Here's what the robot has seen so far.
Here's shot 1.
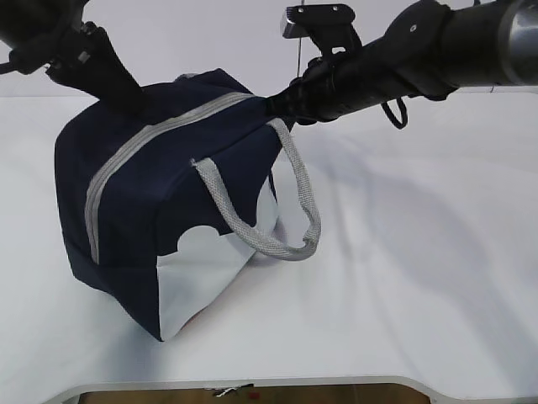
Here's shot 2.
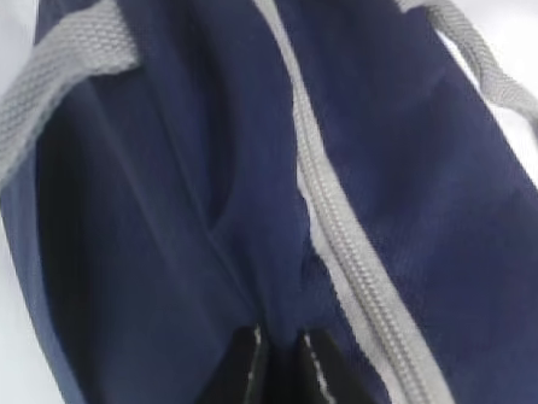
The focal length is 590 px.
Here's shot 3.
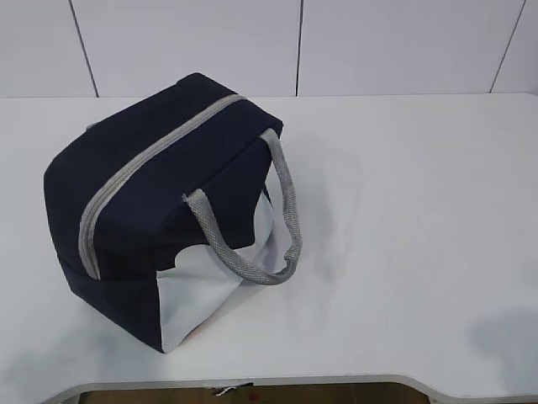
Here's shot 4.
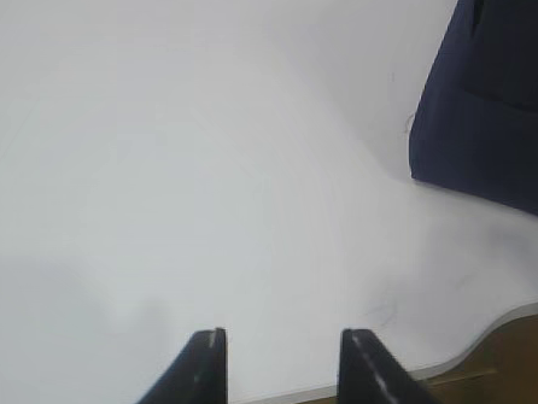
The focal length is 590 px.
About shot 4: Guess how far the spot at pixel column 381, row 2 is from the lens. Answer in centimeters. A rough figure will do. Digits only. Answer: 54
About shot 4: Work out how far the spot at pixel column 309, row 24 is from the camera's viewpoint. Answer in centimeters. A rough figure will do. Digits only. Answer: 54
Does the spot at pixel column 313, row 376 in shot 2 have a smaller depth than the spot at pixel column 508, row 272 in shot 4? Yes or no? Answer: yes
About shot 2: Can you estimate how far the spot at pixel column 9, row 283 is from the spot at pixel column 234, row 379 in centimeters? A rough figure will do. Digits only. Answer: 31
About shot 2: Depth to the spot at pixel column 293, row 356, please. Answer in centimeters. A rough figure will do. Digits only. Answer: 11
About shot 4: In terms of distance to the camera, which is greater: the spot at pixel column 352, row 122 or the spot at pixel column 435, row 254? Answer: spot at pixel column 352, row 122
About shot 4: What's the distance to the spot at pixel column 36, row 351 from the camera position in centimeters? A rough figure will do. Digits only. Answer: 39
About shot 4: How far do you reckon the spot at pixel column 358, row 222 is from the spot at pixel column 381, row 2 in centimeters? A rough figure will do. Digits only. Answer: 24
